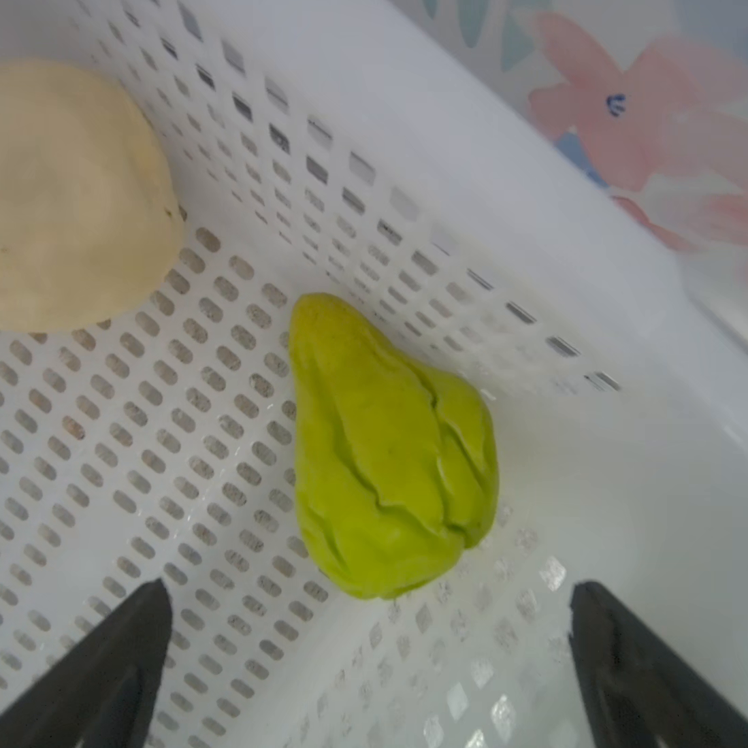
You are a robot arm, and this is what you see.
Moving the cream-yellow pear at pixel (x=28, y=193) toward the green pear at pixel (x=389, y=448): is that a move to the left or to the right in this view?
=> Right
Toward the green pear at pixel (x=389, y=448) in the image: is the cream-yellow pear at pixel (x=28, y=193) moved up or down?
=> Down
